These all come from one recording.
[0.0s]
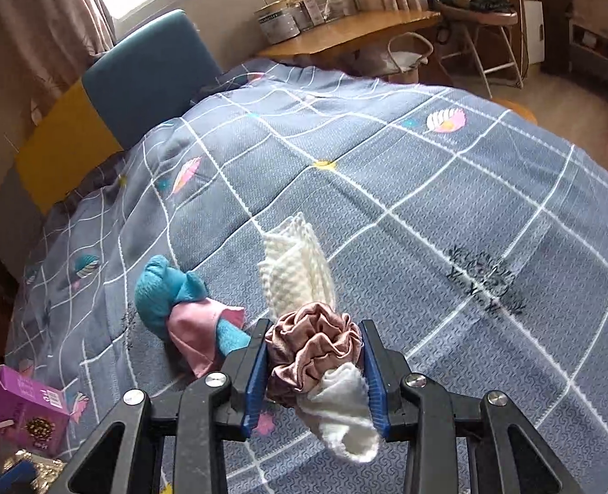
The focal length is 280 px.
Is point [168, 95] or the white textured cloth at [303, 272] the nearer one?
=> Looking at point [168, 95] and the white textured cloth at [303, 272], what sits nearer the lens is the white textured cloth at [303, 272].
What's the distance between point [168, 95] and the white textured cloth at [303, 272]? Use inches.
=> The Euclidean distance from point [168, 95] to the white textured cloth at [303, 272] measures 32 inches.
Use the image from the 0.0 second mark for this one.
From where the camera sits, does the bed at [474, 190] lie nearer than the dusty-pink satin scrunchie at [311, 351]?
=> No
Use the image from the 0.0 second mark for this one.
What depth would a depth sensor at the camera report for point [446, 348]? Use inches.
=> The scene depth at point [446, 348] is 6 inches.
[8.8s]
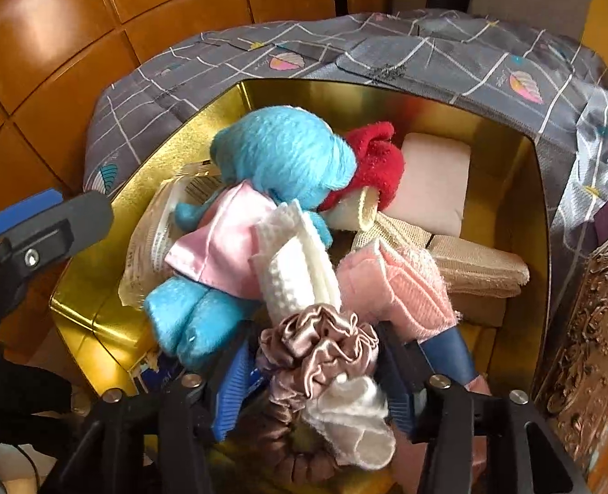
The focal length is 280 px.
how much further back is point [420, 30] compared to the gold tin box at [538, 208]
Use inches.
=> How much farther point [420, 30] is than the gold tin box at [538, 208] from the camera: 10 inches.
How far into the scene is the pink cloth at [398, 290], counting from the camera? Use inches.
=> The pink cloth at [398, 290] appears at a camera distance of 4 inches.
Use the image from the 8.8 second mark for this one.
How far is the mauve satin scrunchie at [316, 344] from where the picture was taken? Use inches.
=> The depth of the mauve satin scrunchie at [316, 344] is 3 inches.
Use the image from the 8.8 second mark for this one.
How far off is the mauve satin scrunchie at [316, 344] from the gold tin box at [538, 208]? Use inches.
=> The real-world distance between the gold tin box at [538, 208] and the mauve satin scrunchie at [316, 344] is approximately 6 inches.
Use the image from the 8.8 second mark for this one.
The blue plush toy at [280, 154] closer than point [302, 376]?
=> No
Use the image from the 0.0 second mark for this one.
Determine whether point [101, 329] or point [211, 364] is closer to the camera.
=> Of point [101, 329] and point [211, 364], the shallower in depth is point [211, 364].
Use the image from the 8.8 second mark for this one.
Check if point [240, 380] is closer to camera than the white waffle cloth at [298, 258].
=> Yes
